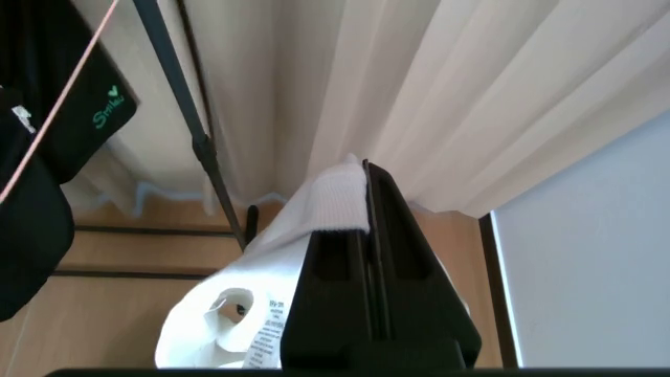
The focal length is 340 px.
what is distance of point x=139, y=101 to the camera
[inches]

29.5 inches

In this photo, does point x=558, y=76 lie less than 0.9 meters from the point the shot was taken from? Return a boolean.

true

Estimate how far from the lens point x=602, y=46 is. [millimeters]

595 millimeters

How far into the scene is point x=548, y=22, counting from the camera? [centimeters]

54.3 centimeters

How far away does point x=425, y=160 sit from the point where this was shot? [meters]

1.032 meters

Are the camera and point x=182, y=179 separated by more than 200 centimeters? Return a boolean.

false

